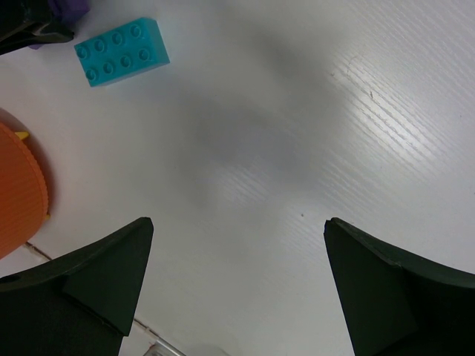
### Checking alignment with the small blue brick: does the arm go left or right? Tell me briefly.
I'd say left.

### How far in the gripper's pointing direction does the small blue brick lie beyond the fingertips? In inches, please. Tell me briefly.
Something like 5.1 inches.

